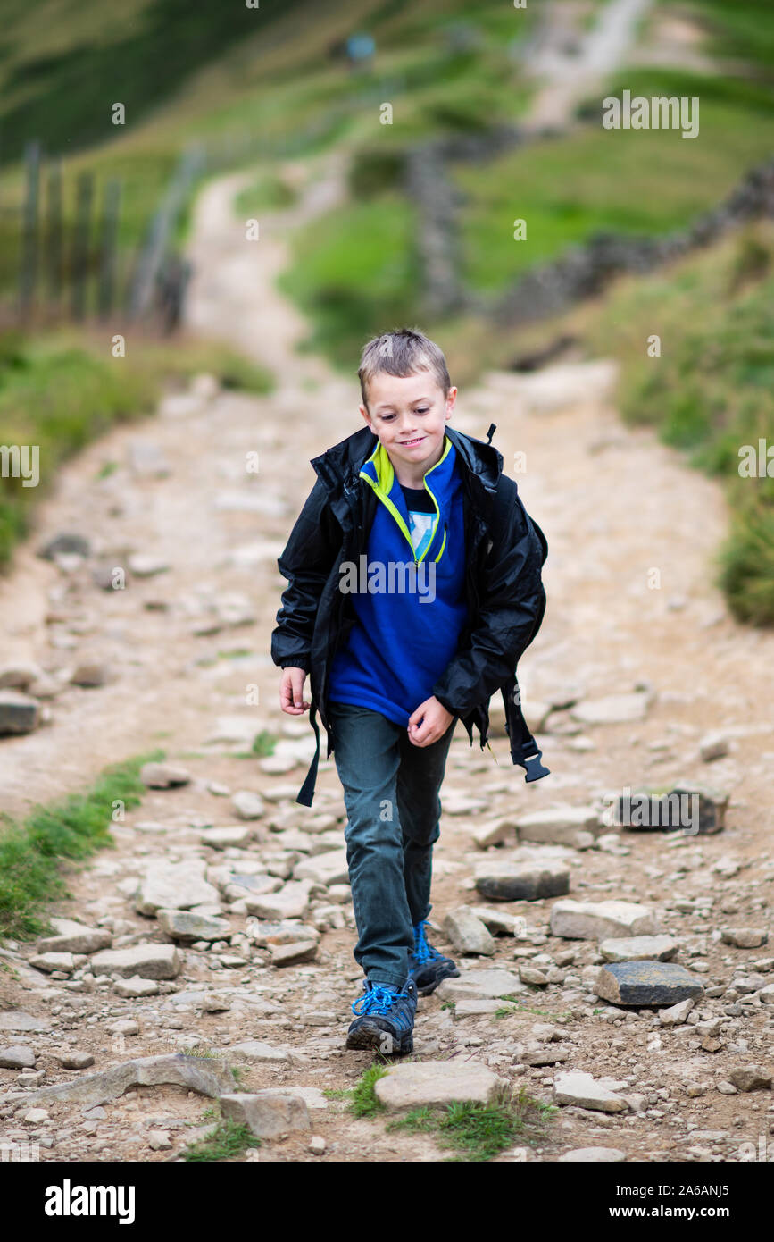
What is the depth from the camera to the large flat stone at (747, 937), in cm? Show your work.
Edges: (720, 938), (768, 938)
True size across the line of sight ~ 15.6 cm
Size in the image = 768 - 720 = 48 px
Focal length ~ 2470 px
Depth = focal length * true size / size in the image = 2470 * 15.6 / 48 = 802.8 cm
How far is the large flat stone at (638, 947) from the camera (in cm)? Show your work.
Edges: (598, 949), (678, 947)
True size across the line of sight ~ 25.7 cm
Size in the image = sqrt((678 - 598)**2 + (949 - 947)**2) = 80 px
Depth = focal length * true size / size in the image = 2470 * 25.7 / 80 = 793.5 cm
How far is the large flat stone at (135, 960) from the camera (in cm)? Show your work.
Edges: (90, 962), (180, 962)
True size across the line of sight ~ 29.2 cm
Size in the image = 180 - 90 = 90 px
Depth = focal length * true size / size in the image = 2470 * 29.2 / 90 = 801.4 cm
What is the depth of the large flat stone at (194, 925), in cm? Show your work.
Edges: (159, 925), (230, 929)
True size across the line of sight ~ 24.8 cm
Size in the image = sqrt((230 - 159)**2 + (929 - 925)**2) = 71 px
Depth = focal length * true size / size in the image = 2470 * 24.8 / 71 = 862.8 cm
